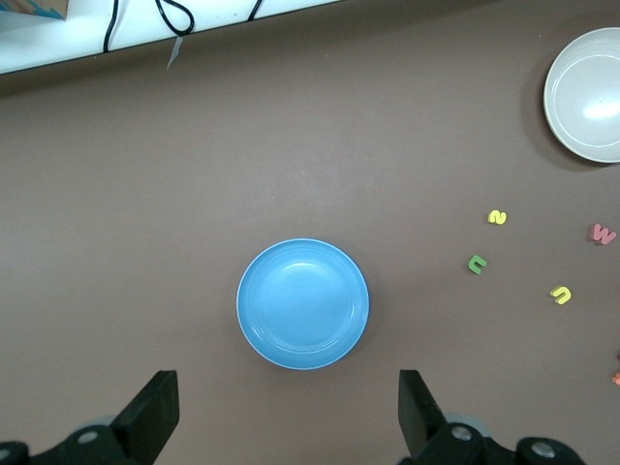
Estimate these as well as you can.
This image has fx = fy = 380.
Distance of the spot at pixel 592,253 from the lens? (Unit: cm) Format: JSON -> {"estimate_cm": 57.8}
The spot at pixel 503,249 is how far from the camera? (Unit: cm) Format: JSON -> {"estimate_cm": 57.8}
what is distance of the spot at pixel 600,110 to the camera
(Unit: cm) Format: JSON -> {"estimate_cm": 56.9}
Tell me the distance between the spot at pixel 289,59 and the spot at pixel 305,190. (Unit: cm) Format: JSON -> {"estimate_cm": 20.3}
Need depth of the spot at pixel 30,367 from the camera. (Unit: cm) Format: JSON -> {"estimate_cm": 58.6}
